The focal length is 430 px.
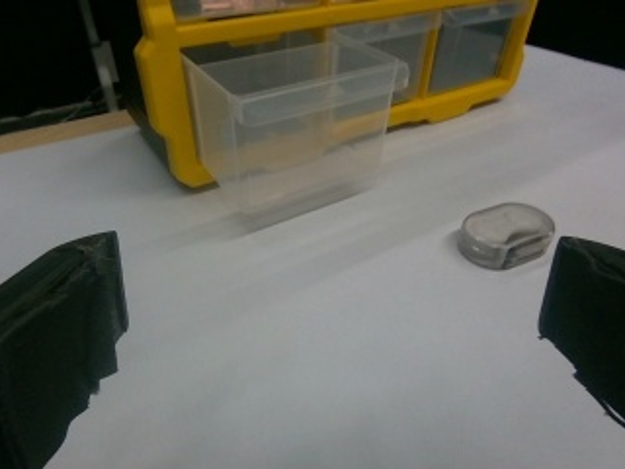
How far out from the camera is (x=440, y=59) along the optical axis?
41.8cm

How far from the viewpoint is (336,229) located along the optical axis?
30.4 cm

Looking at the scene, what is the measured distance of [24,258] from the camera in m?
0.27

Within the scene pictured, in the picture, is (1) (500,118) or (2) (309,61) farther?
(1) (500,118)

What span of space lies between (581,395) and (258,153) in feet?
0.69

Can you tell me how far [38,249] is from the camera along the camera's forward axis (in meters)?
0.28

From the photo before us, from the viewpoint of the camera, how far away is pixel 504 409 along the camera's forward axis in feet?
0.66

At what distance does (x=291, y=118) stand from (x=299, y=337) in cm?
12.6

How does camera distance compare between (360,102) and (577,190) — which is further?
(577,190)

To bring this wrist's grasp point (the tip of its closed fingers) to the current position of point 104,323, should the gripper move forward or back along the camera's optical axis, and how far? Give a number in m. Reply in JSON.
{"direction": "back", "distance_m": 0.037}

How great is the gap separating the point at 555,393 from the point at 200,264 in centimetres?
20.9

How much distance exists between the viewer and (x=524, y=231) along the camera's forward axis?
0.918 ft

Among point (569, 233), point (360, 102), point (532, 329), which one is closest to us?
point (532, 329)

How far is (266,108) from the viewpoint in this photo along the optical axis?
8.99 inches

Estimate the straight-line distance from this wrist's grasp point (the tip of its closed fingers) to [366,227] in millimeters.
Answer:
196

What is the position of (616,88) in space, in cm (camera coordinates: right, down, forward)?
(37.0, -17.8, 53.1)

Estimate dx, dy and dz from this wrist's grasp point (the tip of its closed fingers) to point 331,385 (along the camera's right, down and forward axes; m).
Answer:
(0.005, 0.067, 0.095)

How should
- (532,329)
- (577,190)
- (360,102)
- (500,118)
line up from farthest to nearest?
(500,118)
(577,190)
(360,102)
(532,329)

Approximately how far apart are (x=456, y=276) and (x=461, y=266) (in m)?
0.01

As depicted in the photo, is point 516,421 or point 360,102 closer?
point 516,421

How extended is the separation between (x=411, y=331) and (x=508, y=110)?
0.34m

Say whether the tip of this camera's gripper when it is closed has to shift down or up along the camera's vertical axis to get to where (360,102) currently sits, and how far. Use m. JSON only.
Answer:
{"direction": "up", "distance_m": 0.091}

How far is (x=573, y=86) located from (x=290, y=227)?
0.44 metres

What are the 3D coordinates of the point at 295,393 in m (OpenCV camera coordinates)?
(-0.008, 0.077, 0.205)

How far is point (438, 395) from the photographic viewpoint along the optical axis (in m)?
0.21

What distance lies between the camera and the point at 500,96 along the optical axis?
1.653 feet

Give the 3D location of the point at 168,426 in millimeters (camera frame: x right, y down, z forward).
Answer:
(-66, 88, 190)
